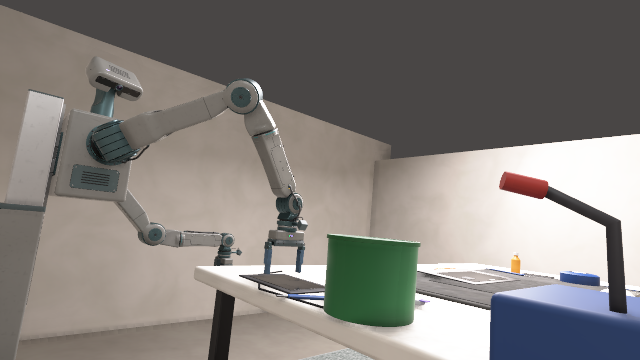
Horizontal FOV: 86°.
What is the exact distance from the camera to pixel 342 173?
4408 mm

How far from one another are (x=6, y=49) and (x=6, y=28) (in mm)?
142

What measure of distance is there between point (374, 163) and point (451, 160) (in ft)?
3.73

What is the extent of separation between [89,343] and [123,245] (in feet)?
2.31

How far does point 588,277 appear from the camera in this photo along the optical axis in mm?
1749

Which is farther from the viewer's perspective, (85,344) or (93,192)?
(85,344)

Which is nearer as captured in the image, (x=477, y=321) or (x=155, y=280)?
(x=477, y=321)

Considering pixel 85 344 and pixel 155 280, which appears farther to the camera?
pixel 155 280

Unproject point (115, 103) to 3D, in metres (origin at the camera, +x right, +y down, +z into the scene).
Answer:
(-1.616, -0.604, 2.740)

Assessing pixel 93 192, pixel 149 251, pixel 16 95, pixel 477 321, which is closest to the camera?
pixel 477 321

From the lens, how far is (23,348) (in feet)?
7.21

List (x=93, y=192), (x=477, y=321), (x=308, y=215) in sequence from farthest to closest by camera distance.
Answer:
1. (x=308, y=215)
2. (x=93, y=192)
3. (x=477, y=321)

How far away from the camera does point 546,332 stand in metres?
0.41

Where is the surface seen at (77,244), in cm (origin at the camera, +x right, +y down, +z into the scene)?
(-177.7, 47.3, 254.1)

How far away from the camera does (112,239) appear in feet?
8.83

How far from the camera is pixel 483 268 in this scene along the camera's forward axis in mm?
2345

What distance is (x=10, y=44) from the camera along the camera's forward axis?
2.34 m

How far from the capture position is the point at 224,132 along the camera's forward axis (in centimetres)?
335.0

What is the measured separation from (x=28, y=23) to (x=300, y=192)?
2.67m

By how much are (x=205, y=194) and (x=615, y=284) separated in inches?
123.35

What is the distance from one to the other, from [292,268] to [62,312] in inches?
81.76

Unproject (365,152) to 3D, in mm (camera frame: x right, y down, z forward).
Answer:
(619, -374, 4720)

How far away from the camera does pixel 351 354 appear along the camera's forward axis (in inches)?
87.48
